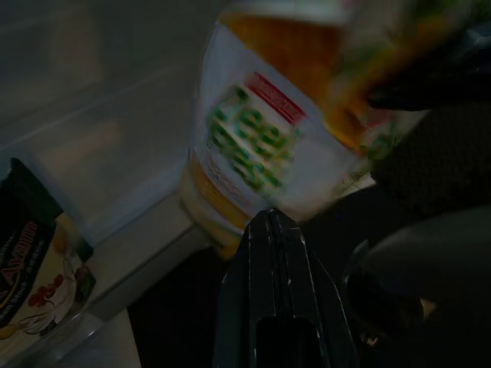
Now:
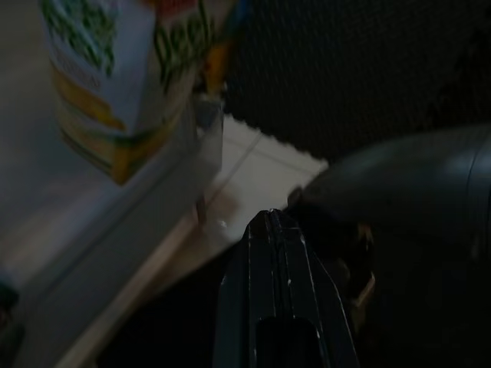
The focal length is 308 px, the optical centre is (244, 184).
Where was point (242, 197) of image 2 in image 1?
hidden
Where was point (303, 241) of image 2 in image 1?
on the gripper
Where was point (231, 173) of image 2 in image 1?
hidden
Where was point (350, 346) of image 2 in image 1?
on the gripper
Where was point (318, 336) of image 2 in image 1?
on the gripper
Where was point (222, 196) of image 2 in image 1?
hidden
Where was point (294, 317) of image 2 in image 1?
on the gripper
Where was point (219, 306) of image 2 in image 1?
on the gripper
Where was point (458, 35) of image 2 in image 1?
out of view
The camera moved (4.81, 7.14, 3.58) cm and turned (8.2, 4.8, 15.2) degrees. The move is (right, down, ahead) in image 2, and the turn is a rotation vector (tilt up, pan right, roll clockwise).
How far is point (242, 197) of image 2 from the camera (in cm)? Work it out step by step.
Match in image 1: hidden, so can't triangulate
Depth by eye ≈ 80.5 cm
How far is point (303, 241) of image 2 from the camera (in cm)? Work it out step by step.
Match in image 1: it moves with the camera, so can't triangulate
Depth by eye ≈ 8.2 cm
